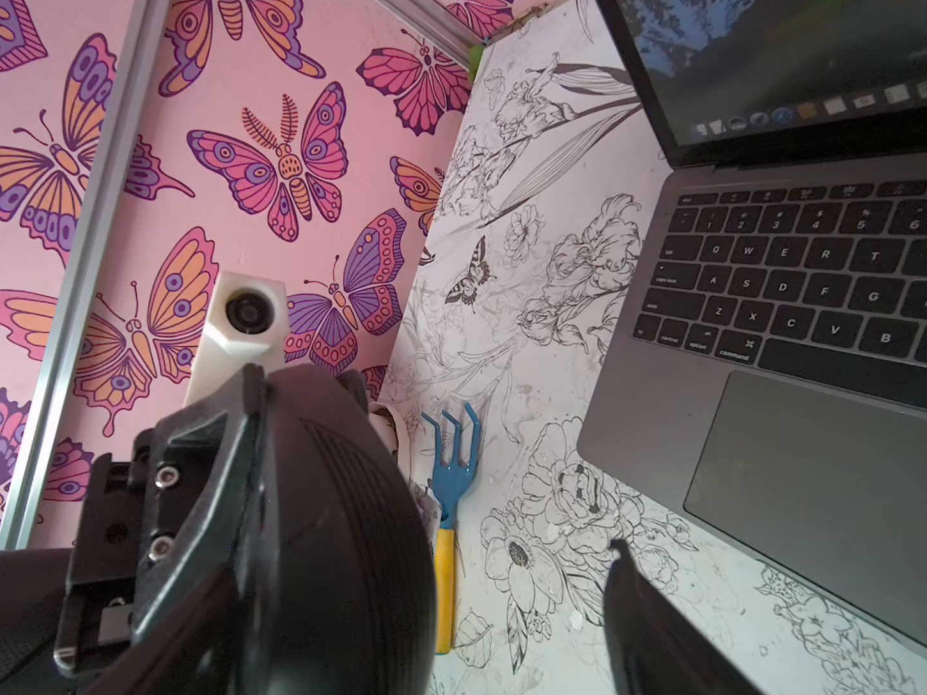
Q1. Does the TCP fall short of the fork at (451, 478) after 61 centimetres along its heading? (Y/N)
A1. N.

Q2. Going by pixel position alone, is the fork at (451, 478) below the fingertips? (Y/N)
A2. N.

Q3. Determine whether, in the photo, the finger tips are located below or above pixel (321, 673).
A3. Above.

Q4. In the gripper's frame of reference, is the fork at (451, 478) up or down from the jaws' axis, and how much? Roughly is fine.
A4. 23 centimetres down.

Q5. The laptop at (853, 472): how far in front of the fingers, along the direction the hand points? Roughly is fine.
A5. Roughly 10 centimetres.

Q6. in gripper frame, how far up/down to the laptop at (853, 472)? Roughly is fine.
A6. 6 centimetres down.

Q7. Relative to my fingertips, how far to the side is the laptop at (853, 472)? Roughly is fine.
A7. 21 centimetres right.

